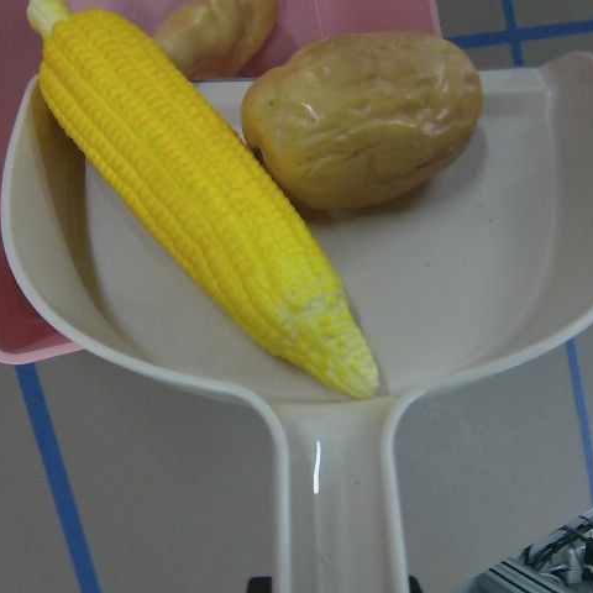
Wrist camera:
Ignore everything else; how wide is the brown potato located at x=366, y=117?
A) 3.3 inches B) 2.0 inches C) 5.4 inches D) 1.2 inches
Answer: A
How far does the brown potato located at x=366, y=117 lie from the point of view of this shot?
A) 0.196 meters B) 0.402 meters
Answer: A
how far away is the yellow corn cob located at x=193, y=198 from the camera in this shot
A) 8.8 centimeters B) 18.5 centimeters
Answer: B
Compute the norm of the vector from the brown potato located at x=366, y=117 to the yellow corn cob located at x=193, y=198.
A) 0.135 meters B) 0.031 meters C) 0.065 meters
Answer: C
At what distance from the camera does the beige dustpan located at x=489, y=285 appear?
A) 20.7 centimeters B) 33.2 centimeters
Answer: A
